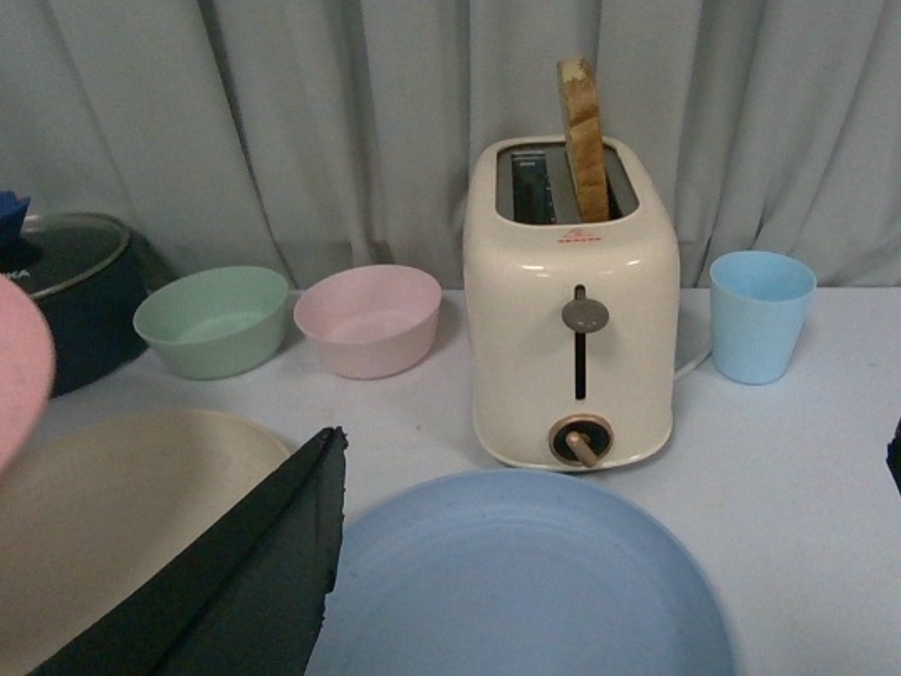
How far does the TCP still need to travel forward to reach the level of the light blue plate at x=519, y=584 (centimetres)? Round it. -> ~15 centimetres
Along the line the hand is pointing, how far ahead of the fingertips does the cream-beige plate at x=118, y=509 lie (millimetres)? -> ~211 millimetres
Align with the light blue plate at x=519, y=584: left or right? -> left
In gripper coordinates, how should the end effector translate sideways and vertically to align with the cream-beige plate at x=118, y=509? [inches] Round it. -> 11 inches left, 10 inches down
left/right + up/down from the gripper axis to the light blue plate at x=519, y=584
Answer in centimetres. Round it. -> 2 centimetres left, 25 centimetres down
